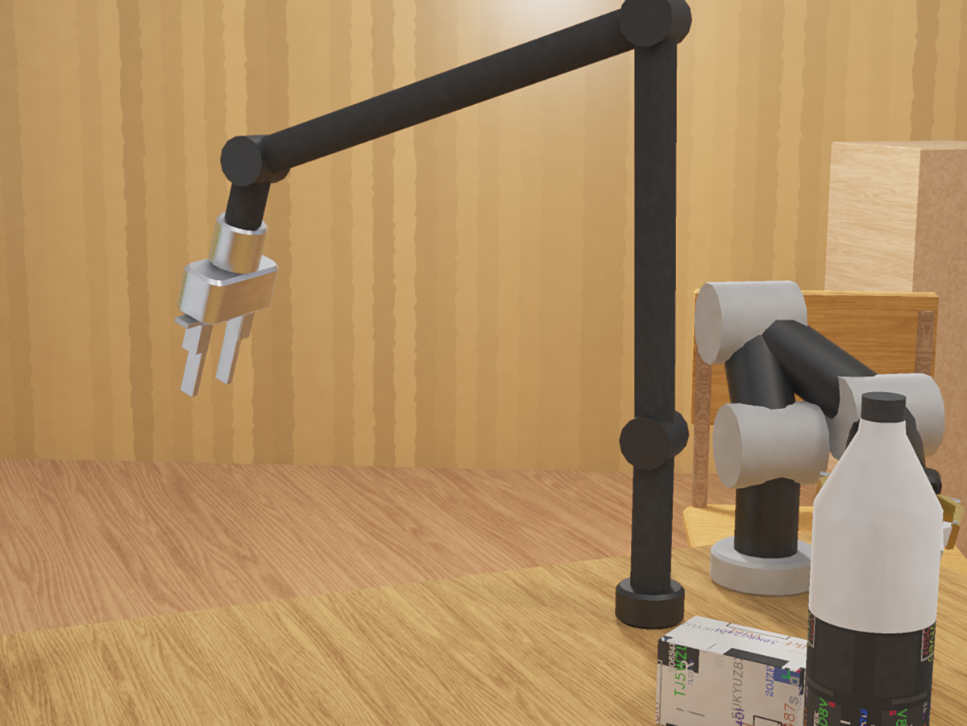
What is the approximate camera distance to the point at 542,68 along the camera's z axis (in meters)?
1.451

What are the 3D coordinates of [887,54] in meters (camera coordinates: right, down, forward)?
(1.192, -0.909, 4.535)

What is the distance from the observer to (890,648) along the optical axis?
105.1cm

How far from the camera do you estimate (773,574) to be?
5.180 feet

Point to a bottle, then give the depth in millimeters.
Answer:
(873, 580), 1044 millimeters

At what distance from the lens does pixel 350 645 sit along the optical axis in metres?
1.444

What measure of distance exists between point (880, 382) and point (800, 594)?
0.767ft

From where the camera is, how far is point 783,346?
1.608 meters

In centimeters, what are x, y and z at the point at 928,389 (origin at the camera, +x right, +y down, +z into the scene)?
(45.3, 2.7, 156.6)

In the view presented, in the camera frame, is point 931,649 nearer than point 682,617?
Yes

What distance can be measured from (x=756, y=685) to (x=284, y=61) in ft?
12.176

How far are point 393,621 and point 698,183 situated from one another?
331.0 centimetres

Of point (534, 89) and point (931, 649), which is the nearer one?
point (931, 649)

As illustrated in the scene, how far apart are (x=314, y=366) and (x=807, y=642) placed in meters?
3.794

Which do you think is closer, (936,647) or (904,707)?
(904,707)

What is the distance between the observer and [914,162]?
11.442ft

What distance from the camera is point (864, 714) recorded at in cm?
106.2

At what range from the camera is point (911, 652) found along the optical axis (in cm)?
105.6
